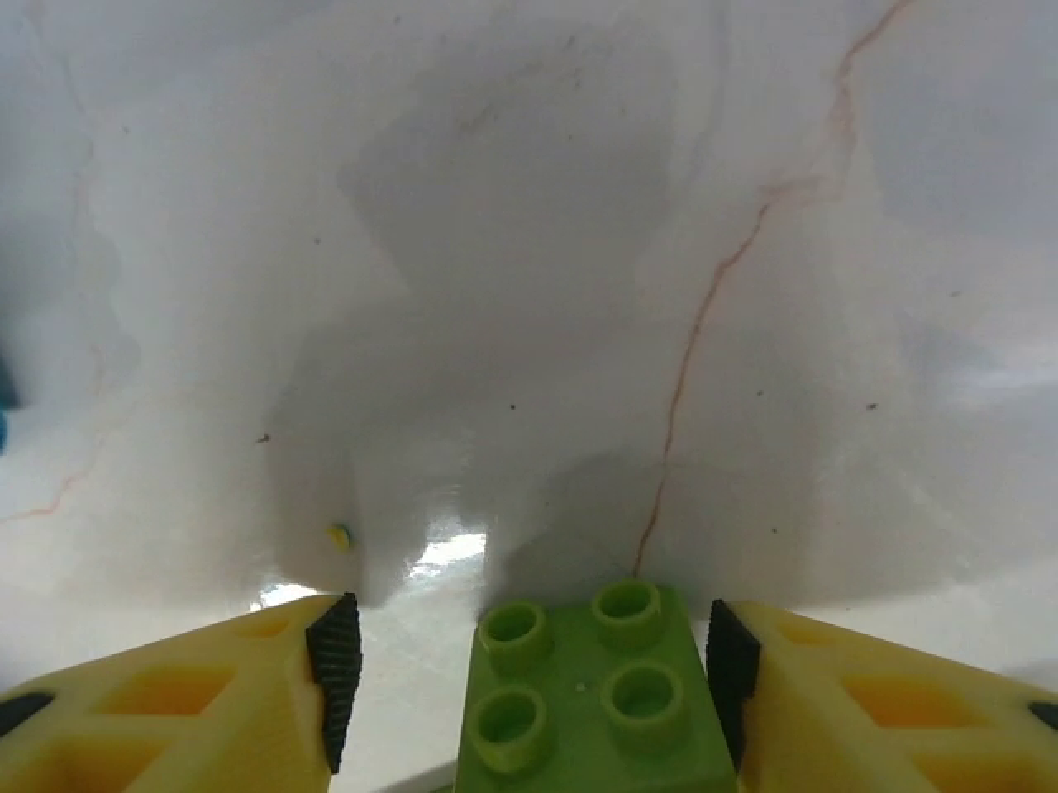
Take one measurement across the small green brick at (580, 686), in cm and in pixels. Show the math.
Real size ≈ 3.1 cm
Endpoints: (468, 686), (706, 686)
Apparent size = 706 - 468 = 238 px
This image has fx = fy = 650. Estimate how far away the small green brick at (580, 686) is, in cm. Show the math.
Distance = focal length * real size / apparent size = 650 * 3.1 / 238 = 8.5 cm
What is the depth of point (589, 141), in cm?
7.5
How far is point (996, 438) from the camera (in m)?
0.088
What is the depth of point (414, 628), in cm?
10.1
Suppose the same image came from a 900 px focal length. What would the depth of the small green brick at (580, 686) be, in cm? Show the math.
Distance = focal length * real size / apparent size = 900 * 3.1 / 238 = 11.7 cm
